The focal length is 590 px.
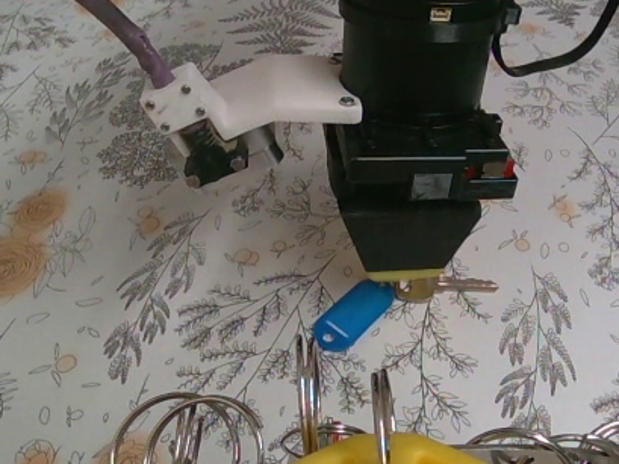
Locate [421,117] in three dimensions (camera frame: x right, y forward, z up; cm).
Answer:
(4.1, 21.2, 4.2)

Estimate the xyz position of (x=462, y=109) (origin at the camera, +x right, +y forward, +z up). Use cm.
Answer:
(5.7, 21.5, 4.5)

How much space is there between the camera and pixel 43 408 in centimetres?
27.4

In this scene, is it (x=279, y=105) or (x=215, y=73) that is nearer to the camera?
(x=279, y=105)

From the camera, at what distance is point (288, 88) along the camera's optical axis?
0.718ft

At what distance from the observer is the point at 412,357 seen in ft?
0.900

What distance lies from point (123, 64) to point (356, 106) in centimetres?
29.7

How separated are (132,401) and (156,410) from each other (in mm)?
13

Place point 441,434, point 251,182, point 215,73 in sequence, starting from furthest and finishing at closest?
1. point 215,73
2. point 251,182
3. point 441,434

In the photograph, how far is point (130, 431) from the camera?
26.4cm

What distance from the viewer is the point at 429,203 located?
236mm

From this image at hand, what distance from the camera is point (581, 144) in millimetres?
363

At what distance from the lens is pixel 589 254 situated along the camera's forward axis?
30.5 centimetres

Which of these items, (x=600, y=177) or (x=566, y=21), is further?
(x=566, y=21)

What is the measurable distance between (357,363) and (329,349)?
1.5 cm

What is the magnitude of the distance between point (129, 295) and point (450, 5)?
214mm

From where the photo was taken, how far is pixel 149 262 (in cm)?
32.6

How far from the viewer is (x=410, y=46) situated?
0.196 meters

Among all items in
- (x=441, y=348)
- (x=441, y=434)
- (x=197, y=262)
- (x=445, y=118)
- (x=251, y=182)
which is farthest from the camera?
(x=251, y=182)

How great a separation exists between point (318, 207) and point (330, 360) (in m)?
0.100

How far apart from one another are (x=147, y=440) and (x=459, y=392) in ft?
0.454

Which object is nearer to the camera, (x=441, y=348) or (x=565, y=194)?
(x=441, y=348)

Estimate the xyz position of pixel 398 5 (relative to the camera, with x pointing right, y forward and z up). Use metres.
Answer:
(0.029, 0.189, 0.073)
